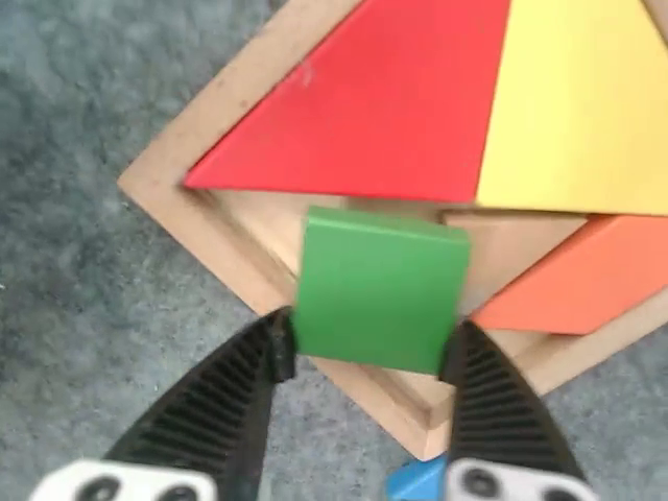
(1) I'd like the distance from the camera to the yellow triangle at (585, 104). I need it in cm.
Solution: 10.8
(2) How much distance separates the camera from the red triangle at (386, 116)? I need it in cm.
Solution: 10.9
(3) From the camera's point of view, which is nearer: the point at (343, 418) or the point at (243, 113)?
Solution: point at (243, 113)
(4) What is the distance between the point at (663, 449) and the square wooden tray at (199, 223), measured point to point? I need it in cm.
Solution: 17.4
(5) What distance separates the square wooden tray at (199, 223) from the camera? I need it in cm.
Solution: 12.1
